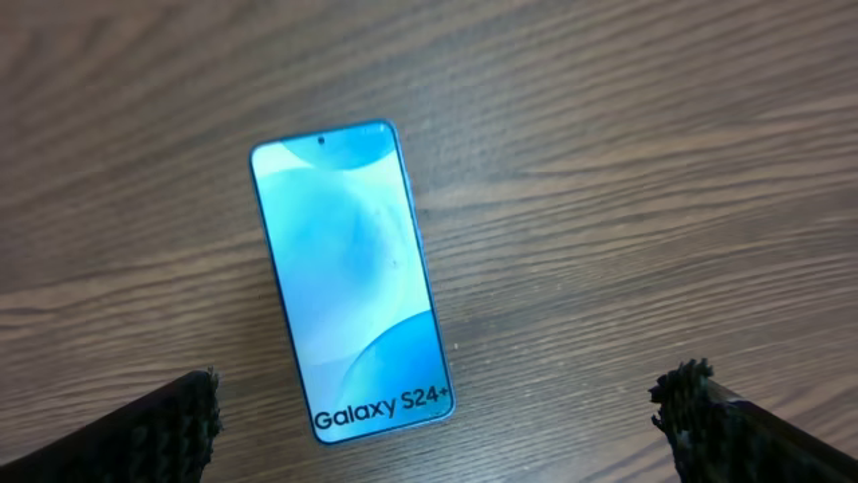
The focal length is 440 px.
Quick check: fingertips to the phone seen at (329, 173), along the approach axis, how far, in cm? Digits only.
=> 13.8
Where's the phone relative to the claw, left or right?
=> left
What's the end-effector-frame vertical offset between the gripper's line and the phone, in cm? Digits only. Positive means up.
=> 0.8
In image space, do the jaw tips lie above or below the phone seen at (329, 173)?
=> below
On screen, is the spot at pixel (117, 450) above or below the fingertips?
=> below
